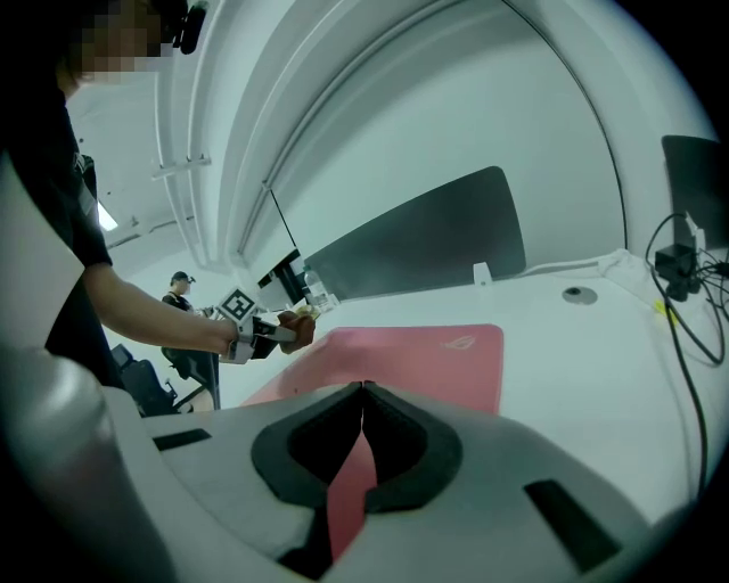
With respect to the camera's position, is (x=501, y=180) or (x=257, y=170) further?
(x=257, y=170)

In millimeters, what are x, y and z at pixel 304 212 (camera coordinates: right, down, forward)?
(-378, -538, 1023)

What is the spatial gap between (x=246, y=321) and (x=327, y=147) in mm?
885

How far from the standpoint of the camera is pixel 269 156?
2.847ft

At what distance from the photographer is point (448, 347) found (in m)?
0.249

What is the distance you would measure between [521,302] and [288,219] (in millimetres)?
1368

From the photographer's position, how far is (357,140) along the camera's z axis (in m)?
0.605

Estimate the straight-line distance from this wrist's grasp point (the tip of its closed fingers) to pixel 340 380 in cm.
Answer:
21.1

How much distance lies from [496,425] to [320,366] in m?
0.360

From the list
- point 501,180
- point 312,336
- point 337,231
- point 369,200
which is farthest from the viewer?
point 337,231

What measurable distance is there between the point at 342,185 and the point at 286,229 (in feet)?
2.238

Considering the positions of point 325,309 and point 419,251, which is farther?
point 325,309

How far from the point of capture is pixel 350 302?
2.366ft

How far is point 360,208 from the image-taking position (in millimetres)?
777

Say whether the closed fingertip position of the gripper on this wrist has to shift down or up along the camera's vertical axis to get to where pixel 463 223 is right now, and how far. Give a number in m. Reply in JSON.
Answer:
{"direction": "up", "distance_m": 0.212}

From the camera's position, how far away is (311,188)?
894 mm

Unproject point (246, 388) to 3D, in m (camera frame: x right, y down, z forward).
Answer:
(-0.313, 0.252, 0.378)

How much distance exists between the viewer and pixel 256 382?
396 mm

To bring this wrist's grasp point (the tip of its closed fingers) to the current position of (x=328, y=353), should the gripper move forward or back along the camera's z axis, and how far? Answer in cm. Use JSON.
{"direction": "forward", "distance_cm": 29.3}

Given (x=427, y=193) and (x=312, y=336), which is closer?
(x=427, y=193)

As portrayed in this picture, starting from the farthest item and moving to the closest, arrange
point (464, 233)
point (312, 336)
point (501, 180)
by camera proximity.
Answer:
point (312, 336) > point (464, 233) > point (501, 180)

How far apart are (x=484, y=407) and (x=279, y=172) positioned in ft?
4.812

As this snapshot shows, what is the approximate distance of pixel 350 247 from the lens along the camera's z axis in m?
0.567

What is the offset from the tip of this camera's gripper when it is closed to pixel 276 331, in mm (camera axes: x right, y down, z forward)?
(-189, 30, 255)

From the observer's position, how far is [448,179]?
0.498 m

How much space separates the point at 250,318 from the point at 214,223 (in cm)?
205.7

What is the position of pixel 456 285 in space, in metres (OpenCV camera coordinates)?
(0.244, -0.026, 0.420)
